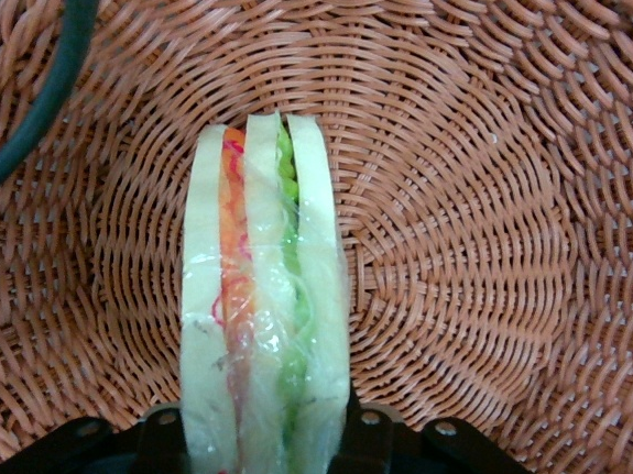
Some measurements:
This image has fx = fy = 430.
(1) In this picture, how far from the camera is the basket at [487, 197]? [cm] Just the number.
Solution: 18.2
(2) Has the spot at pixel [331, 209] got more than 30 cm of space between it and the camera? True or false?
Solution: false
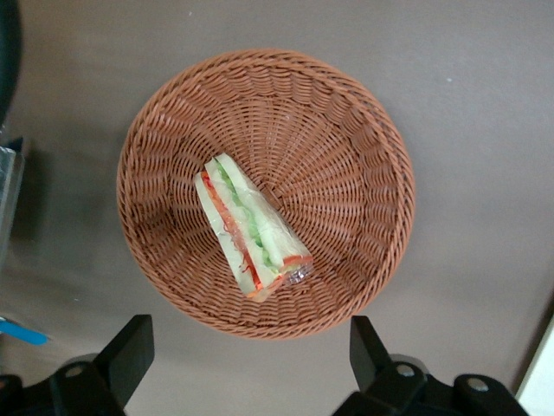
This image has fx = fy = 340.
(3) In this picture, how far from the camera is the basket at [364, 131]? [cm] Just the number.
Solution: 31.1
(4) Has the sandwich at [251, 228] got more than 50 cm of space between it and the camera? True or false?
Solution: false
